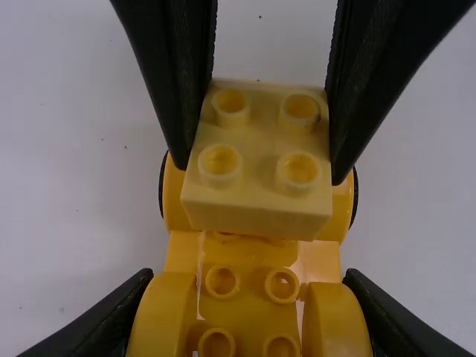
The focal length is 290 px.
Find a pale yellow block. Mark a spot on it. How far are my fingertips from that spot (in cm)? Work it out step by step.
Where the fingertips would meet: at (245, 286), depth ≈ 9.5 cm
Pale yellow block: at (250, 197), depth ≈ 6.6 cm
Ahead = object depth − fingertip depth = 6.6 − 9.5 = -2.9 cm
Right of the fingertips ≈ 0.1 cm
Down from the fingertips ≈ -3.1 cm
Distance = √(ahead² + right² + down²) = √((-2.9)² + 0.1² + (-3.1)²) = 4.2 cm
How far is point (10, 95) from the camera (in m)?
0.129
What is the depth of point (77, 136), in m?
0.122
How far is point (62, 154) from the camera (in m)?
0.118
